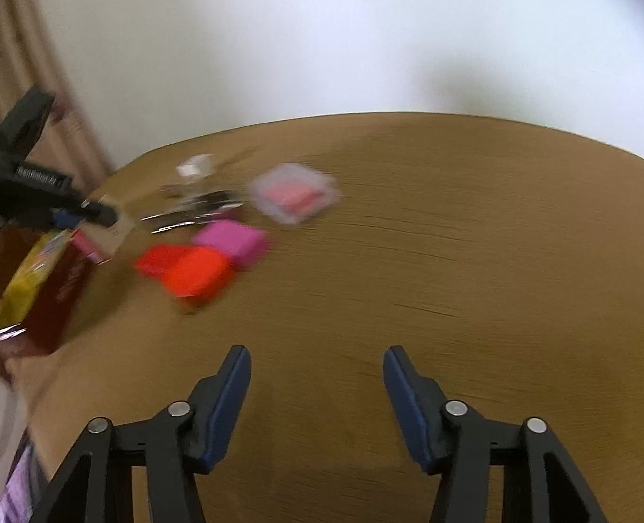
<question>Looking at this photo, what's the depth of the bare desk near [484, 263], in centimetres?</question>
<answer>roughly 20 centimetres</answer>
<question>I need to know which of the surface at [375, 111] and the surface at [467, 135] is farther from the camera.</question>
<answer>the surface at [375, 111]</answer>
<question>Estimate the camera's range to the surface at [260, 270]. I need it in centimetres.</question>
<answer>roughly 24 centimetres</answer>
